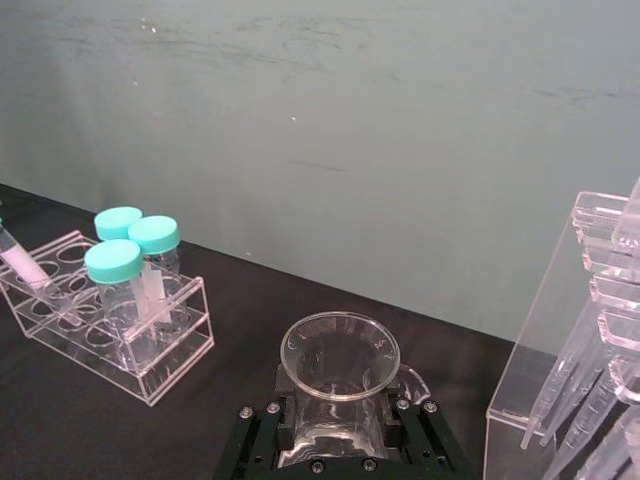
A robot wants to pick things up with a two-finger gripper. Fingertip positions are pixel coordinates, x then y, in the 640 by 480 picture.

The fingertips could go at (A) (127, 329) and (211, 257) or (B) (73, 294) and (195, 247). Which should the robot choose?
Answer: B

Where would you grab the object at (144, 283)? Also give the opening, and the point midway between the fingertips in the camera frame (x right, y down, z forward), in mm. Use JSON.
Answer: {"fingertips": [[84, 278], [195, 249]], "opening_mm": 79, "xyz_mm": [-131, 17, 292]}

